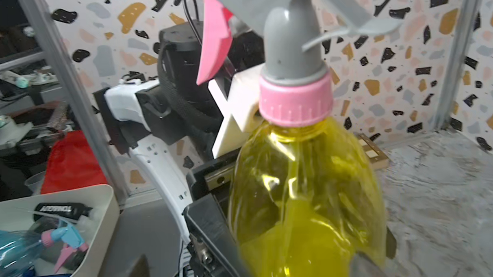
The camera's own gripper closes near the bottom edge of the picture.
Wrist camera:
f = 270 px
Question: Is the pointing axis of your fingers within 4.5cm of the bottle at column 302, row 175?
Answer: yes

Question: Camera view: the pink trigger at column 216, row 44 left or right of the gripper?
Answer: The pink trigger at column 216, row 44 lies to the gripper's left.

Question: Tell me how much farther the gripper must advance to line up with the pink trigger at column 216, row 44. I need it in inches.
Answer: The along-axis distance from the fingertips to the pink trigger at column 216, row 44 works out to 2.9in.

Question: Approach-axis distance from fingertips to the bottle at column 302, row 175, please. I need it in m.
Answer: Only counting the approach direction, the bottle at column 302, row 175 is forward of the fingertip plane by 0.030m.

